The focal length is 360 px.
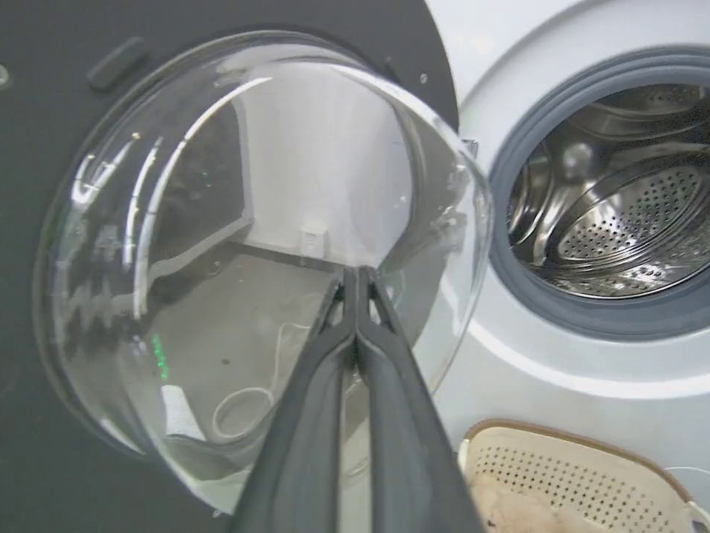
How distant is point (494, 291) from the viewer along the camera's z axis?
0.485 meters

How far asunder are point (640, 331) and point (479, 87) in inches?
14.19

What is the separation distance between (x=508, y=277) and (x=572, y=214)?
37.8 centimetres

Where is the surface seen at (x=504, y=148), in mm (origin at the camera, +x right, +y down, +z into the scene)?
(171, -135, 407)

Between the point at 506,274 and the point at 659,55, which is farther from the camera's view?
the point at 506,274

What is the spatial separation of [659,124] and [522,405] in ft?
1.772

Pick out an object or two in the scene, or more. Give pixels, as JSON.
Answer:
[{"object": "glass bowl", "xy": [251, 221]}]

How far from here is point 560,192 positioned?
72.3 cm

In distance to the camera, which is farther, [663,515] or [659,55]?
[663,515]

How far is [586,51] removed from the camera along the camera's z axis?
345mm

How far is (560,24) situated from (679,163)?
1.552ft

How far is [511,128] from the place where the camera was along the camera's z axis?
0.397 meters

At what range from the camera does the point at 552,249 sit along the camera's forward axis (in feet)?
2.537

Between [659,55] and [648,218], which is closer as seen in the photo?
[659,55]

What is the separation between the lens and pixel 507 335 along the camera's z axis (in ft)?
1.661

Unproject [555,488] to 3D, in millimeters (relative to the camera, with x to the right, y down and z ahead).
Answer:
(303, 338, 537)

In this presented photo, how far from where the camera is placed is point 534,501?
45.0 cm

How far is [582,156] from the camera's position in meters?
0.683
